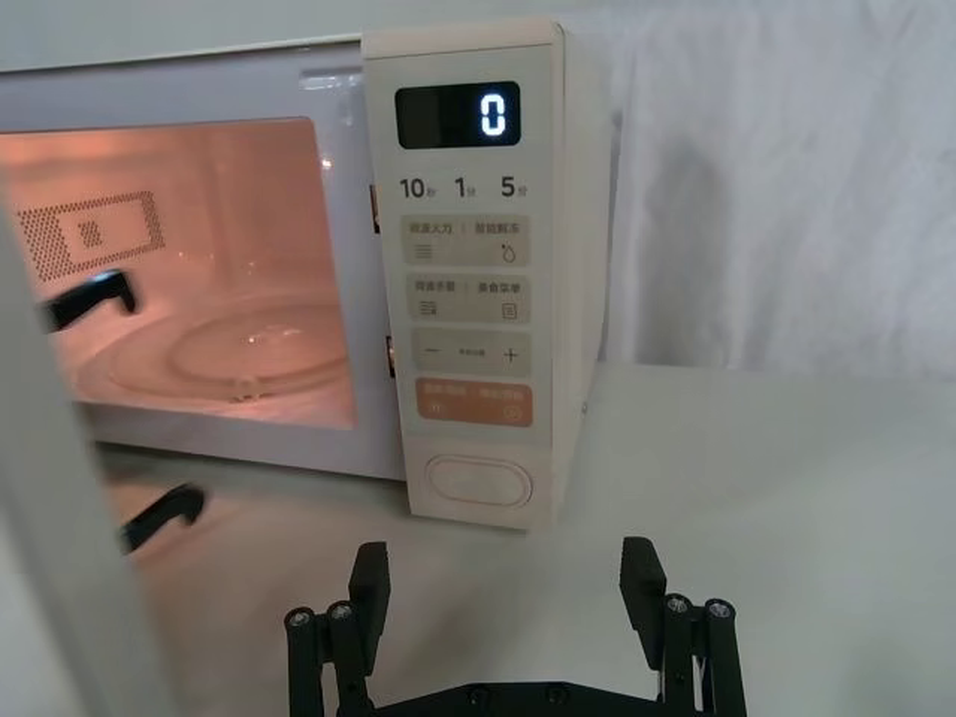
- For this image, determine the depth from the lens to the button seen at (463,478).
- 12.2 in
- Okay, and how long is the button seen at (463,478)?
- 2.2 in
